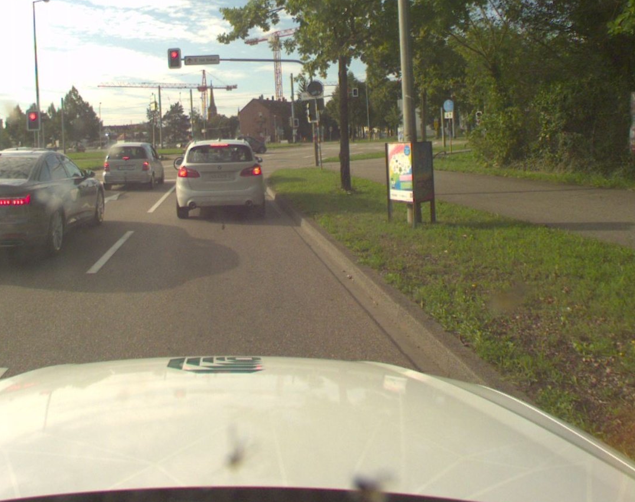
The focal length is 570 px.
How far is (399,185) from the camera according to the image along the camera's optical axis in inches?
352

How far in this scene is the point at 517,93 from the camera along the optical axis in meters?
16.3

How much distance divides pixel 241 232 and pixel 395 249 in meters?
3.11

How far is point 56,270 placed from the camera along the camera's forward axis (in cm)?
660

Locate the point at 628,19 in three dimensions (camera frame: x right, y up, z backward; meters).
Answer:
(6.69, 5.06, -13.39)

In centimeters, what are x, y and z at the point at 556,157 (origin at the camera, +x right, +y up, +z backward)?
(548, 226, -1466)

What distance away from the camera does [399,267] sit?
6193 millimetres

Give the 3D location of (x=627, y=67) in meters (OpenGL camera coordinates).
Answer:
(6.25, 3.80, -12.76)

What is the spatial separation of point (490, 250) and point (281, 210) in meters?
6.14

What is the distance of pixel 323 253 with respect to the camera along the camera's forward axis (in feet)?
25.9

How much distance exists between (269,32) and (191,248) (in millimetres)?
9276

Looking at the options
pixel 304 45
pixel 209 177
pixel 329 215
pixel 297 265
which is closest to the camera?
pixel 297 265

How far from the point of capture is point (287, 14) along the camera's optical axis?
9.71 m

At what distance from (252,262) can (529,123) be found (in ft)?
36.2

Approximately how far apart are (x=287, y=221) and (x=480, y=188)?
512 cm

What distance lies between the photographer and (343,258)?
7.19m

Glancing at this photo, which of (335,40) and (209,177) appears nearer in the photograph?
(209,177)

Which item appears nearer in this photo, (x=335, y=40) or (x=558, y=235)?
(x=558, y=235)

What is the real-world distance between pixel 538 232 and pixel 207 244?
14.4 ft

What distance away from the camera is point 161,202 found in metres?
14.2

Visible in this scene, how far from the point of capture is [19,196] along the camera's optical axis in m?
6.49

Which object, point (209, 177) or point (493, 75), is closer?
point (209, 177)

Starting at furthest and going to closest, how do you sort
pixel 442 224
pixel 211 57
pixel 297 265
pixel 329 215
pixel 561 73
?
pixel 211 57
pixel 561 73
pixel 329 215
pixel 442 224
pixel 297 265
